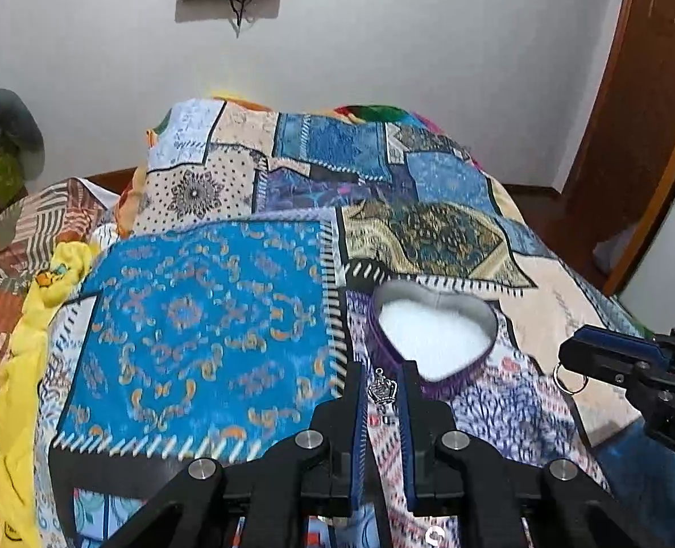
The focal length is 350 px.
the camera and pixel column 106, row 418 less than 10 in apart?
Yes.

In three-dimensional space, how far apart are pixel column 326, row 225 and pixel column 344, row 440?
Looks like 11.9 in.

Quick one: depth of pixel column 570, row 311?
Its depth is about 13.3 in.

